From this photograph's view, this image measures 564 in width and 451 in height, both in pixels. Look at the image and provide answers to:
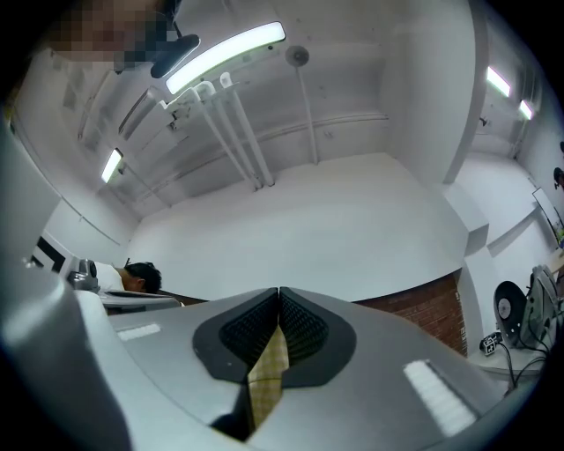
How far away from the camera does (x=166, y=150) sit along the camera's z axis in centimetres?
115.2

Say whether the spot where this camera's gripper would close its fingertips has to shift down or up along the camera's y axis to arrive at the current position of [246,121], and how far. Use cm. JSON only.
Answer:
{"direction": "up", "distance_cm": 102.2}

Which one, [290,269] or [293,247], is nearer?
[290,269]

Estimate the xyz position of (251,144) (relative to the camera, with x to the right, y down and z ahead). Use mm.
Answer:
(-315, -824, 1267)

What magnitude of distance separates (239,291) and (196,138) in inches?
80.09

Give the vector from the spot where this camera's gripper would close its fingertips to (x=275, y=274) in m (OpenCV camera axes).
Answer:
(-0.042, 0.353, 0.907)

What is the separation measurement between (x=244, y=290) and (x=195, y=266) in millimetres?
718

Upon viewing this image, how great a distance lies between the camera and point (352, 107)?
122.5 centimetres

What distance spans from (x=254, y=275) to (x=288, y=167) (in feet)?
4.85

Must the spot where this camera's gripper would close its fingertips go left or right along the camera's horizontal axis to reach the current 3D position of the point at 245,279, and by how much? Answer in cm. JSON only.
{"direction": "left", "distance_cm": 29.8}

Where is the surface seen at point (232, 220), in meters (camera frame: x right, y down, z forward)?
(-0.583, -0.029, 1.521)

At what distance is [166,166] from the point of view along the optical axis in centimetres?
179.1

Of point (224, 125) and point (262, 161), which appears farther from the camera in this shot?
point (262, 161)

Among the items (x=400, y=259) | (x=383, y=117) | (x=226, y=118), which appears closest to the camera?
(x=400, y=259)

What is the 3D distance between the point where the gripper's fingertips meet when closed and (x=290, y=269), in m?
0.95

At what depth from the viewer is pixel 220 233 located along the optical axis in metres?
1.45

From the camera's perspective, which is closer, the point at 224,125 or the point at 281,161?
the point at 224,125

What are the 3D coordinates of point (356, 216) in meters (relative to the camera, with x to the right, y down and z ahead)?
(0.665, -0.061, 1.091)

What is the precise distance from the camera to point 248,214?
1493 mm

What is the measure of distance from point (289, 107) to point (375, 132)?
3.751 ft

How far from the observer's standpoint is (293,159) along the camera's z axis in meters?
1.72

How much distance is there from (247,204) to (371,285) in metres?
1.49

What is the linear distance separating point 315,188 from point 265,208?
589 millimetres

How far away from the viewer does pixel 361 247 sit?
931 millimetres

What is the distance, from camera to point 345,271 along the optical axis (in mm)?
871

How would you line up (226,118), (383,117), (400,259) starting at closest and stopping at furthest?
(400,259) → (226,118) → (383,117)

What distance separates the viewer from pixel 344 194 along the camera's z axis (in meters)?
1.27
